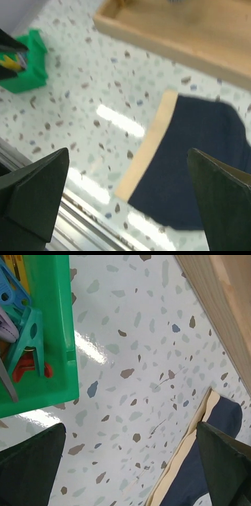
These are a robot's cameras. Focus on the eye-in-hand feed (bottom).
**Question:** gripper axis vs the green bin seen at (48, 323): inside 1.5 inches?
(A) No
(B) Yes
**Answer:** A

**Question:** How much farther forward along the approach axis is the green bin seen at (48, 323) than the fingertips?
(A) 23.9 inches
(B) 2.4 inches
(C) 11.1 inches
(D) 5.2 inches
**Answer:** B

